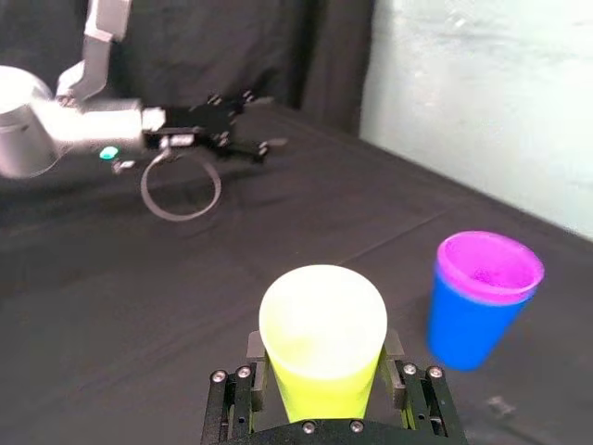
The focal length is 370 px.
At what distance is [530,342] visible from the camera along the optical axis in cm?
30.3

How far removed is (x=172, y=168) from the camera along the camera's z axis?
578mm

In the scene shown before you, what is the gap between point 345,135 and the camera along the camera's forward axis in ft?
2.29

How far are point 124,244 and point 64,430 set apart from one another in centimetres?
21.3

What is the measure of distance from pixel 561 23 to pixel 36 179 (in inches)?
34.04

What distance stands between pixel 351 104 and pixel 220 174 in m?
0.46

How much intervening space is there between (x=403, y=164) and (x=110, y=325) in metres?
0.47

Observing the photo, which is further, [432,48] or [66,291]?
[432,48]

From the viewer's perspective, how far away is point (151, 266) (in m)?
0.38

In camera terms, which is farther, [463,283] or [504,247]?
[504,247]

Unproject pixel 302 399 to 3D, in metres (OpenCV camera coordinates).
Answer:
(0.001, 0.074, 0.157)

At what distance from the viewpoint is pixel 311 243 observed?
0.42 m

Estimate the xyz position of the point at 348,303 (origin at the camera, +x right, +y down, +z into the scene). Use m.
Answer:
(0.024, 0.036, 0.177)

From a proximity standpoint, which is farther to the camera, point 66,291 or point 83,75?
point 66,291

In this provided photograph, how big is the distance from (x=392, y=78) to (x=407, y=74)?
0.05m

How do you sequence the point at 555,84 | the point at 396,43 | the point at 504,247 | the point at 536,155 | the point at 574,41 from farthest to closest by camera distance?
the point at 396,43
the point at 536,155
the point at 555,84
the point at 574,41
the point at 504,247

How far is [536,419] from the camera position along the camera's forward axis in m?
0.25

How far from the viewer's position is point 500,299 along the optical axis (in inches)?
8.93

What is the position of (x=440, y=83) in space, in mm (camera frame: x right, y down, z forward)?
(313, -322, 807)

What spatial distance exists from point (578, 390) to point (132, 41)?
873 millimetres

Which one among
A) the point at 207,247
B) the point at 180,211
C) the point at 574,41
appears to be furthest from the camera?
the point at 574,41

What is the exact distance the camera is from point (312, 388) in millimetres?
150

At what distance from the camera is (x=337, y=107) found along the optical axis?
91.9 centimetres
